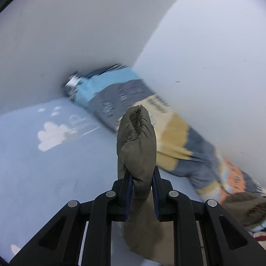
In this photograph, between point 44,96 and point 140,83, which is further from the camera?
point 140,83

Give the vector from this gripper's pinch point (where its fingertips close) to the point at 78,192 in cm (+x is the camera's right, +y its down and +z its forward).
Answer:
(-15.6, 11.5, 15.1)

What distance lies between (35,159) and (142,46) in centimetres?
88.1

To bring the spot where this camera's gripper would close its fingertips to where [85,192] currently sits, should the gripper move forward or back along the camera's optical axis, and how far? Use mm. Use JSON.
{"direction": "forward", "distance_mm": 162}

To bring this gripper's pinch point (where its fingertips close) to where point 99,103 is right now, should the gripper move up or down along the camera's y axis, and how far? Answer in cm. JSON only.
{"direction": "up", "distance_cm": 15.6}

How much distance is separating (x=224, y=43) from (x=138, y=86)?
670mm

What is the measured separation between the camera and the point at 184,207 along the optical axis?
58mm

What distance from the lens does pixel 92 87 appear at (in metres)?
0.486

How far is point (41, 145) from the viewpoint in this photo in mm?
313

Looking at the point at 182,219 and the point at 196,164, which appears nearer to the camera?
the point at 182,219

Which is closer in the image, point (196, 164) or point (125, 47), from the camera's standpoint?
point (196, 164)

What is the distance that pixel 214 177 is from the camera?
415 millimetres

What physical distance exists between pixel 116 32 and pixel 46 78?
15.75 inches

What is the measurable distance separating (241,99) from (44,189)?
1054 mm

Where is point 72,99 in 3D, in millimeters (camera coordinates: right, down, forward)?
(-290, -158, 535)

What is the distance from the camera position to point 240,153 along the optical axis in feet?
2.198

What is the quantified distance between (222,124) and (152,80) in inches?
23.82

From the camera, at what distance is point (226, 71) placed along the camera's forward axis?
574mm

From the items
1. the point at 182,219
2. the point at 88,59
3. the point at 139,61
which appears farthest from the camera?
the point at 139,61

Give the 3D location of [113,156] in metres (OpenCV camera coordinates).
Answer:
(-0.067, 0.080, 0.427)

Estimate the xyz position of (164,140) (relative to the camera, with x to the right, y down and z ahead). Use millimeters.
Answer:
(120, 29, 471)

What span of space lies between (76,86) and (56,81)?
0.335 ft

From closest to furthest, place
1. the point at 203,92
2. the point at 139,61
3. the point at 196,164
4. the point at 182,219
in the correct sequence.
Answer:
the point at 182,219
the point at 196,164
the point at 203,92
the point at 139,61

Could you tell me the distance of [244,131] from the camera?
2.027 ft

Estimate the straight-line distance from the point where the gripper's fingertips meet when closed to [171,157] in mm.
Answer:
356

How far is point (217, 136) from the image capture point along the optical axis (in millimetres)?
748

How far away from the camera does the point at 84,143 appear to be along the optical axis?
0.407 meters
